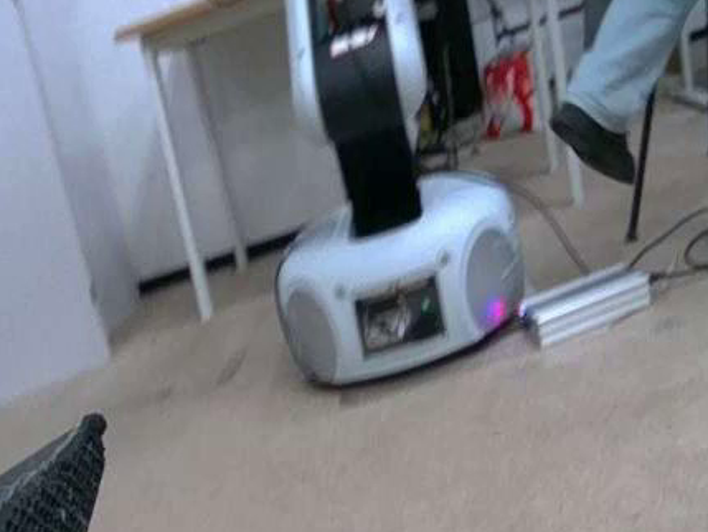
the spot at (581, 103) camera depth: 194 centimetres
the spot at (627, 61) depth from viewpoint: 188 centimetres
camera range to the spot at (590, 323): 154 centimetres
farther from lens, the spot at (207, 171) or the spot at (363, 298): The spot at (207, 171)
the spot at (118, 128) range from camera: 314 centimetres
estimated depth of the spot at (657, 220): 210 centimetres
